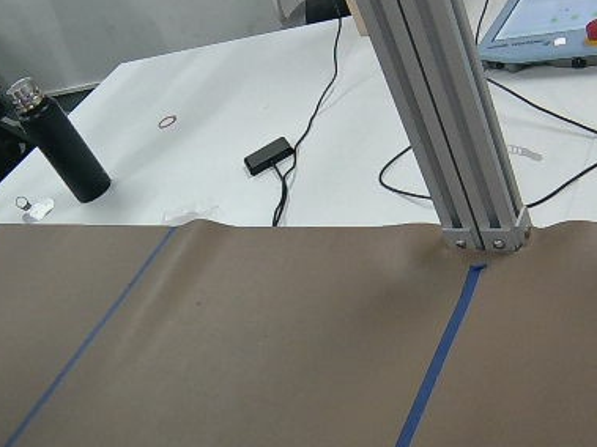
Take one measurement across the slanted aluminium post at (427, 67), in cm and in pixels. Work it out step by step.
Physical span ~ 6.4 cm
Opposite edges: (387, 81), (476, 52)
Span in pixels = sqrt((476 - 387)**2 + (81 - 52)**2) = 94 px
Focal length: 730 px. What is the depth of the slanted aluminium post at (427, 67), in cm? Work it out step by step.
Distance from the camera = focal length * physical span / span in pixels = 730 * 6.4 / 94 = 49.7 cm
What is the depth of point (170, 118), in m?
1.405
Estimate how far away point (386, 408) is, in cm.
54.9
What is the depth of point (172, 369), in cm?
69.4
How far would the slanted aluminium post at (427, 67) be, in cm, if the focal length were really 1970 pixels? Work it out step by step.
Distance from the camera = focal length * physical span / span in pixels = 1970 * 6.4 / 94 = 134.1 cm
